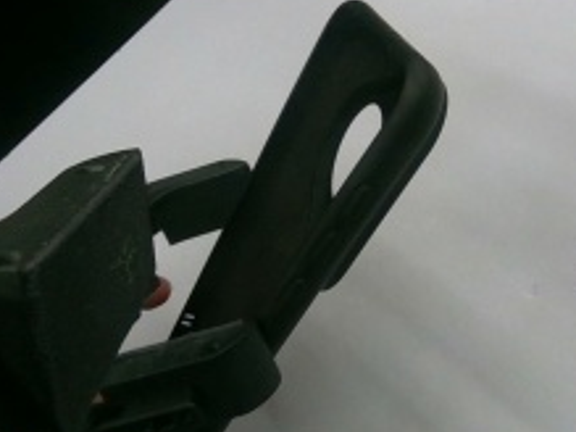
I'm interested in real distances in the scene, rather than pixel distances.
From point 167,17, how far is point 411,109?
1.389ft

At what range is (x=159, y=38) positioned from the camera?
48.0cm

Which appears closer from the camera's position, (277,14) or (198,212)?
(198,212)

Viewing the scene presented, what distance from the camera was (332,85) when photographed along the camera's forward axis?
6.95 inches

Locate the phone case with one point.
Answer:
(327, 193)

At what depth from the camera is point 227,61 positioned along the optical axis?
1.367ft

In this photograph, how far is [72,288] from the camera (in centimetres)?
7.5

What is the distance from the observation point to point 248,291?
0.189 metres

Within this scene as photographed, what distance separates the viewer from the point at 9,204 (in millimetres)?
442

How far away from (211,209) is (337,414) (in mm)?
103

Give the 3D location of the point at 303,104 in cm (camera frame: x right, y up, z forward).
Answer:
(0.5, 3.7, 18.8)

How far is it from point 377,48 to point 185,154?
0.790 ft

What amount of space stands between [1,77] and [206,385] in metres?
0.837

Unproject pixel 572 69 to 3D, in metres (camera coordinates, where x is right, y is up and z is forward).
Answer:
(0.143, 0.074, 0.275)

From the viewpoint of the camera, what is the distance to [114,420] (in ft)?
0.452

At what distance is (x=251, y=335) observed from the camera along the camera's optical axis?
13.8cm

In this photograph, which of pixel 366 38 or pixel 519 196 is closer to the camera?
pixel 366 38

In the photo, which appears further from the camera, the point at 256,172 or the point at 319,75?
the point at 256,172
